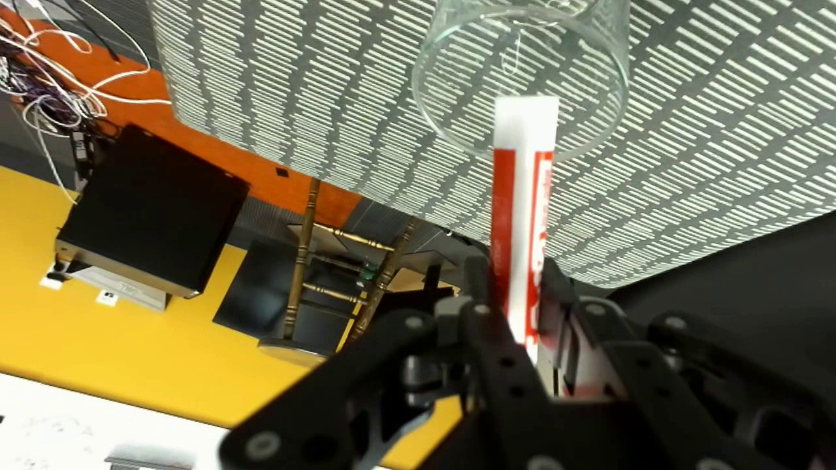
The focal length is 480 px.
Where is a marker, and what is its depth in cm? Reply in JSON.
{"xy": [522, 196], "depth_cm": 13.8}
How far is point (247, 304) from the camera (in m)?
2.041
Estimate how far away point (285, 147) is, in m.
0.418
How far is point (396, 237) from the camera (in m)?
1.847
